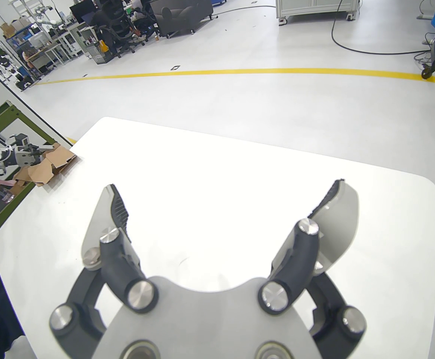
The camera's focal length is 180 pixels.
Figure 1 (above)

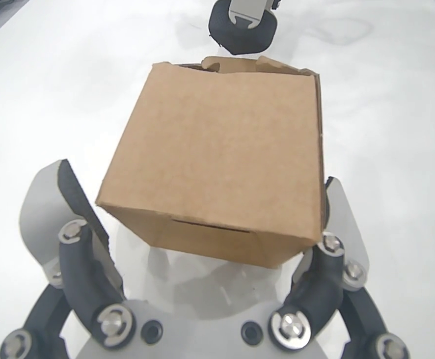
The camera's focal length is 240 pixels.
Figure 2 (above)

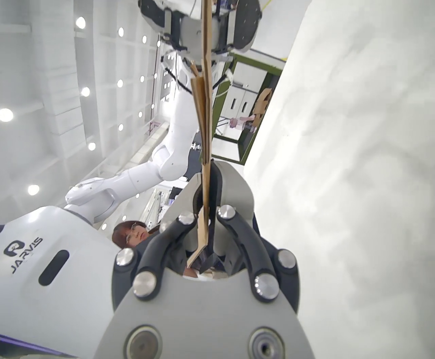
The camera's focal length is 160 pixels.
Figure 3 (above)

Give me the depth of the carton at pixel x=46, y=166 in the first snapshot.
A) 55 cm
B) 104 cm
A
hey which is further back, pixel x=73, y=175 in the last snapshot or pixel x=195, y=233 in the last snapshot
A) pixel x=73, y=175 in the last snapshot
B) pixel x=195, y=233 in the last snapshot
A
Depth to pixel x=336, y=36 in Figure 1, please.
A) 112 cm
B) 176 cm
B
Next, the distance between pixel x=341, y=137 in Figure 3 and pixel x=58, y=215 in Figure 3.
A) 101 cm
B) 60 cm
B
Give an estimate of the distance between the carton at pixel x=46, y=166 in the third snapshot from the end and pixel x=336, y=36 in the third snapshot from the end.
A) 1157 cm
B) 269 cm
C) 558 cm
B
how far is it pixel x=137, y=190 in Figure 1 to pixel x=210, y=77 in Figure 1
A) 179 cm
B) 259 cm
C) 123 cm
A
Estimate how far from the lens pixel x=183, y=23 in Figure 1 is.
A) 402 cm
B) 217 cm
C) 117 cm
B
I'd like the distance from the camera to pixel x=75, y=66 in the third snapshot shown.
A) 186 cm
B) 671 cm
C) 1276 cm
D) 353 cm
D
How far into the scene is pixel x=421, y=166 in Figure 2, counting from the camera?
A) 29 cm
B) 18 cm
B
